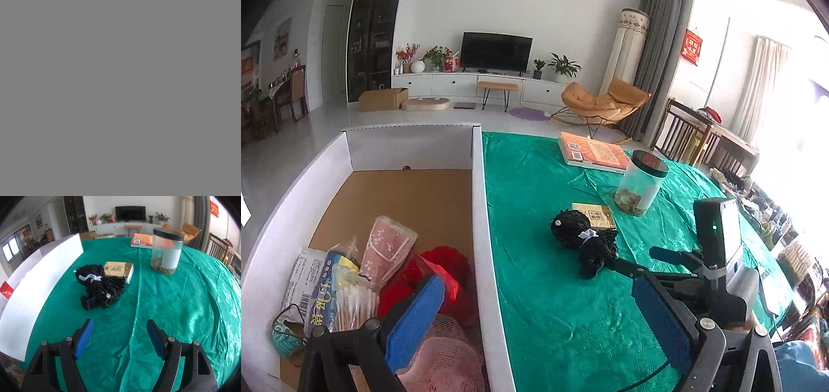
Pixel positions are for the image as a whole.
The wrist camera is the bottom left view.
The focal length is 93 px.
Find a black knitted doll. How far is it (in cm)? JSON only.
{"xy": [99, 288], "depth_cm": 17.0}
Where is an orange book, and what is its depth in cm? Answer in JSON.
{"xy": [141, 241], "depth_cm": 35.1}
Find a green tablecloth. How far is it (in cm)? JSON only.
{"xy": [173, 301], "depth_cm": 17.2}
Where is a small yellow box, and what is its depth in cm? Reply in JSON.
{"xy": [119, 269], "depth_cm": 21.1}
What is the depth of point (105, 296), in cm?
16.4
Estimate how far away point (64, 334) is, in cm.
14.3
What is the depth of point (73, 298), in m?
0.199
